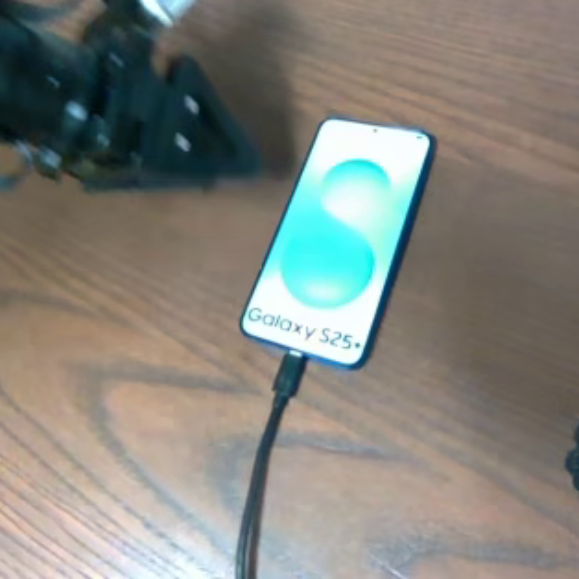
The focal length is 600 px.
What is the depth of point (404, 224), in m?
0.353
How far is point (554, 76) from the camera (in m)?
0.384
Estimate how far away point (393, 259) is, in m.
0.345
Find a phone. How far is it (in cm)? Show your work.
Location: (342, 236)
Edges: (282, 216), (400, 255)
Apparent size = √((400 − 282)² + (255 − 216)²) = 124 px
Physical size ≈ 7.4 cm
Depth = focal length × physical size / apparent size = 600 × 7.4 / 124 = 35.8 cm
